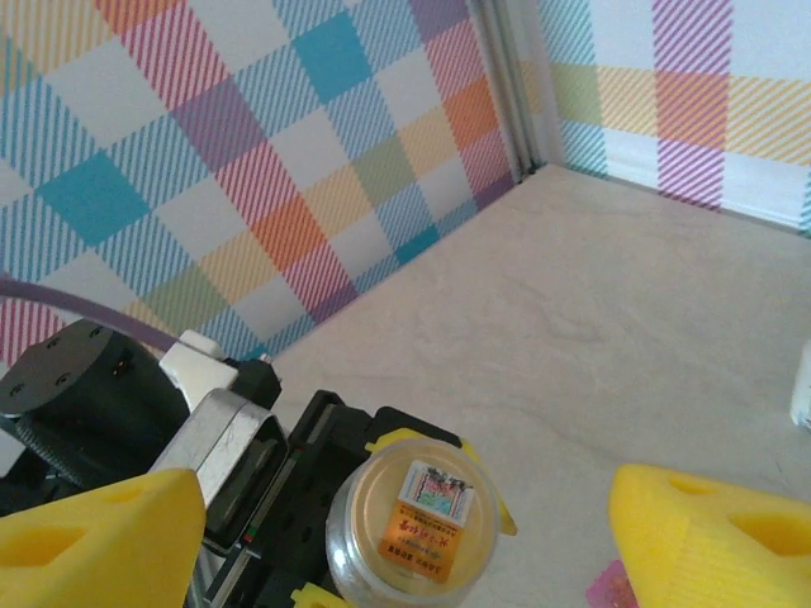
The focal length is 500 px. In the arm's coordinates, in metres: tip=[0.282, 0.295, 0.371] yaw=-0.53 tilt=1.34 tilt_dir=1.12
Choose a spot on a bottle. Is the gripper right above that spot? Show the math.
Bottle: pixel (412, 519)
Going straight down, the gripper lands: below the image
Offset right in the image ~ -0.016 m
Offset up in the image ~ 0.021 m
Image right, in the arm's axes = (cos(yaw), sin(yaw)) = (cos(-0.53), sin(-0.53)) = (0.863, -0.506)
Image up, in the arm's axes = (-sin(yaw), cos(yaw)) = (0.506, 0.863)
Move = offset right * image right + offset up * image up = -0.016 * (0.863, -0.506) + 0.021 * (0.506, 0.863) = (-0.003, 0.026) m
Target = tip + move = (0.282, 0.295) + (-0.003, 0.026) = (0.279, 0.321) m
Length of the move = sqrt((-0.003)**2 + 0.026**2) = 0.026 m
Lined up (within 0.02 m)? 0.026 >= 0.02, so no
